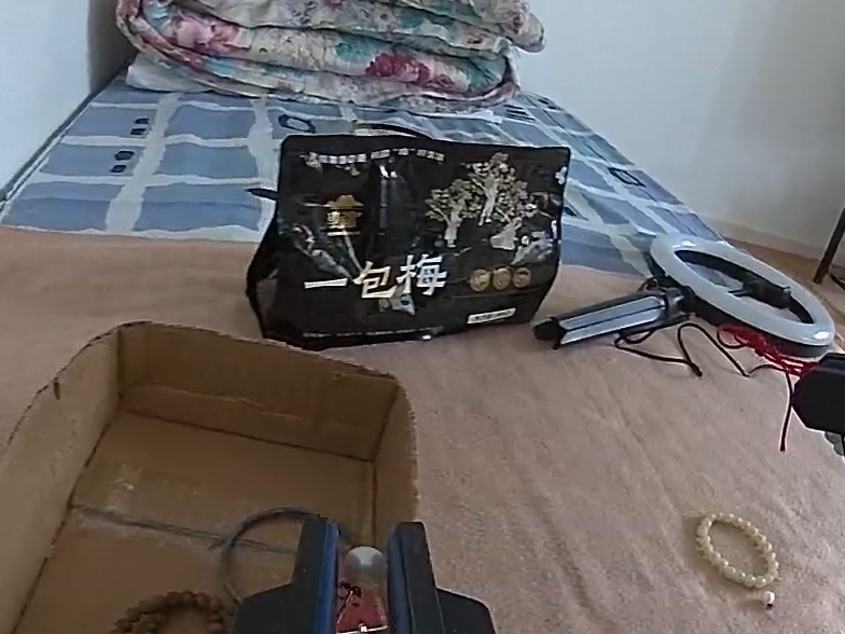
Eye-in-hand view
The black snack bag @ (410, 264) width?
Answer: approximately 14.9 centimetres
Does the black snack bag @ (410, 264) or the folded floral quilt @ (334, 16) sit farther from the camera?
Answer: the folded floral quilt
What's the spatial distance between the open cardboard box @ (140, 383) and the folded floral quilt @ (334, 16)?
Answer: approximately 88.7 centimetres
